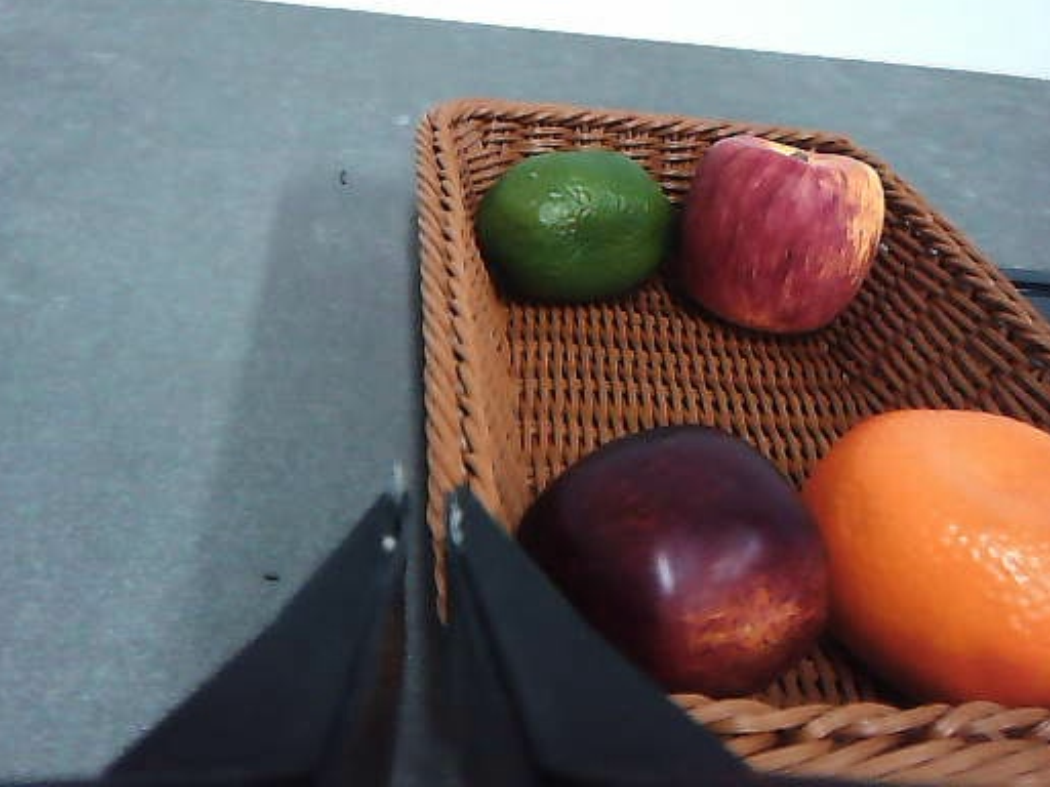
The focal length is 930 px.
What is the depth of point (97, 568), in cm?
25.4
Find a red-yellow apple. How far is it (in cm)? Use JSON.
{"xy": [780, 234], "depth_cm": 32.9}
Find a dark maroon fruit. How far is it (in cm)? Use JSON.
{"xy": [681, 552], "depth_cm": 19.2}
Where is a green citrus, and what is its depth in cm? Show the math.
Position in the image: (573, 226)
Edges: (570, 151), (580, 302)
Size in pixels = sqrt((580 - 570)**2 + (302 - 151)**2) = 151 px
Real size ~ 5.8 cm
Distance = focal length * real size / size in pixels = 930 * 5.8 / 151 = 35.7 cm
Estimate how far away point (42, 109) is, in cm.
49.8
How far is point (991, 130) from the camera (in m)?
0.64
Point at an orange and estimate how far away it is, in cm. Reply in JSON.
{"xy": [952, 552], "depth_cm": 20.4}
